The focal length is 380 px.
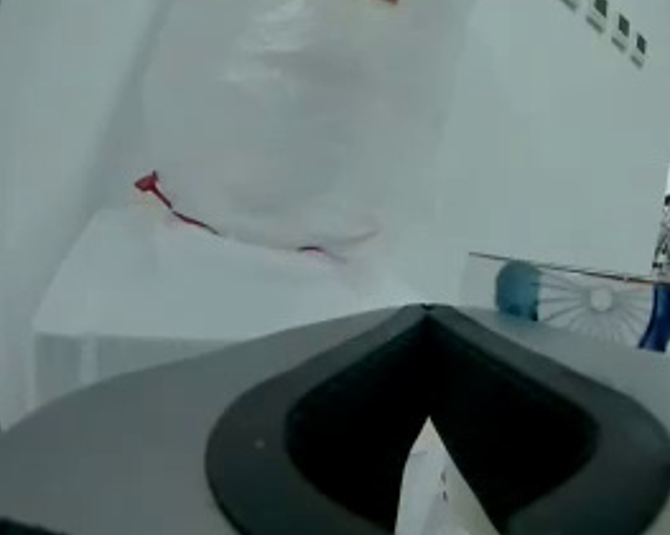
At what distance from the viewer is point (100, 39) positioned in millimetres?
335

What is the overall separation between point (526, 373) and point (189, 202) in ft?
0.853

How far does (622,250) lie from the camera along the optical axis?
91.9 cm

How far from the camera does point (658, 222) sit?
1.013 m

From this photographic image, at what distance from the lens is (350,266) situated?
1.065ft

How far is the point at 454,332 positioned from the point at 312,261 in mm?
218

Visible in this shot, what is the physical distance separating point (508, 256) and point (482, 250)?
2.87 inches

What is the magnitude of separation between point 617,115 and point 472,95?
0.542m

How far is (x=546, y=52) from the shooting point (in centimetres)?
59.0

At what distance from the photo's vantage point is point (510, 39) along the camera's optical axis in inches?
21.50

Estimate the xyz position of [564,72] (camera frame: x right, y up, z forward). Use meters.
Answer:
(0.474, 0.382, 0.628)

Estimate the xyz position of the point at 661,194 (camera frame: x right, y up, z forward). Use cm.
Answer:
(105.2, 15.9, 97.5)

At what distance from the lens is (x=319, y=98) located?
0.737 ft

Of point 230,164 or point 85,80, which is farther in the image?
point 85,80

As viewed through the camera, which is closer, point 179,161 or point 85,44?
point 179,161

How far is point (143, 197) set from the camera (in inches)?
12.36

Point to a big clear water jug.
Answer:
[317, 14]

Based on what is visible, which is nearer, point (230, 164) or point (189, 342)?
point (189, 342)
